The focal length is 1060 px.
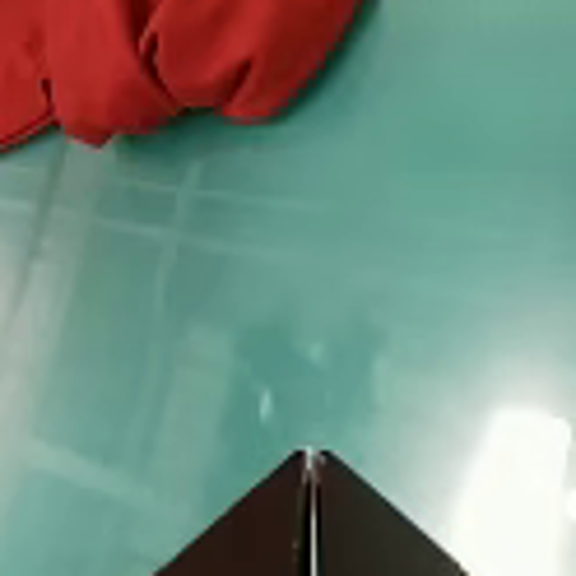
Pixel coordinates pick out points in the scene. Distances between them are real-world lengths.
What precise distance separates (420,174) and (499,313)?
74 millimetres

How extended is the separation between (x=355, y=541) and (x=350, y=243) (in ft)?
1.150

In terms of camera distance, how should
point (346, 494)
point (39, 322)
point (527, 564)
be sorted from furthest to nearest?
point (39, 322)
point (527, 564)
point (346, 494)

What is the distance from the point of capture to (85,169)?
0.575m

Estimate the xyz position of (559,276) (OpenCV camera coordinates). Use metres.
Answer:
(0.108, -0.005, 0.427)

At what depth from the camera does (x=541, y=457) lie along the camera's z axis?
1.356ft

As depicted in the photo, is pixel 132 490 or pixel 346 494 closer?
pixel 346 494

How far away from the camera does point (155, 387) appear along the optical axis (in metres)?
0.515

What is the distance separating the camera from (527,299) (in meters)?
0.431

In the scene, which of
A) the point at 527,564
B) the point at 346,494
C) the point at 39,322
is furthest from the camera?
the point at 39,322

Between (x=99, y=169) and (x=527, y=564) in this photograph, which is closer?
(x=527, y=564)

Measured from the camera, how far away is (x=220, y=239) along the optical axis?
517 mm

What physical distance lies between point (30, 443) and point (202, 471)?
11.1cm

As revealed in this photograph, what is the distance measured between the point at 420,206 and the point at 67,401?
209 mm

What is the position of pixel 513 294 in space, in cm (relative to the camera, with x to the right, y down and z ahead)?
(9.1, 0.3, 43.4)

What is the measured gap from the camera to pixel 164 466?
0.501 m

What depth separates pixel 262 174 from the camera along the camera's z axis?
0.513 m

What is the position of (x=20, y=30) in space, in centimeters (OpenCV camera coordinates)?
(-15.5, -15.0, 62.0)

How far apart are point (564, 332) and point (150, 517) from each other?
210 millimetres

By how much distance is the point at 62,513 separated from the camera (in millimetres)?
526

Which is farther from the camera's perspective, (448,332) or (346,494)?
(448,332)

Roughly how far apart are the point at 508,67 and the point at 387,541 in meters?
0.359

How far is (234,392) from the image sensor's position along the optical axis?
49.1 centimetres
